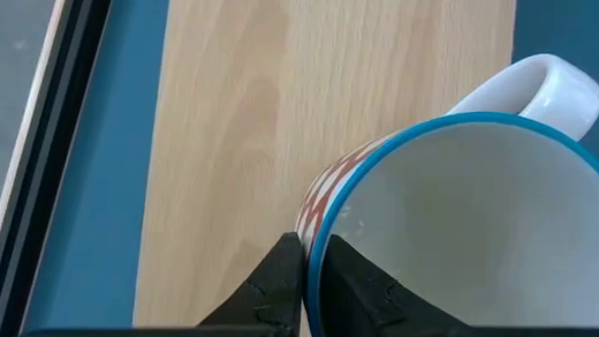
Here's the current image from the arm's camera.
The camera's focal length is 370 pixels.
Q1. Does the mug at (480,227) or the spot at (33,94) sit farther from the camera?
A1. The spot at (33,94), it's more distant.

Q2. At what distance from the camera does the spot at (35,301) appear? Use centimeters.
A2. The depth is 25.0 centimeters.

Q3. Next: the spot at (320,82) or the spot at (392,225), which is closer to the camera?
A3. Going with the spot at (392,225).

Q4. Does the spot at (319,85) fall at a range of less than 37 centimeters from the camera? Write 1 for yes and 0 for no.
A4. 1

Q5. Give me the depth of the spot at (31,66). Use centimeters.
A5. Close to 105.6 centimeters.

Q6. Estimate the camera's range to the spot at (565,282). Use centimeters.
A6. Approximately 11.3 centimeters.

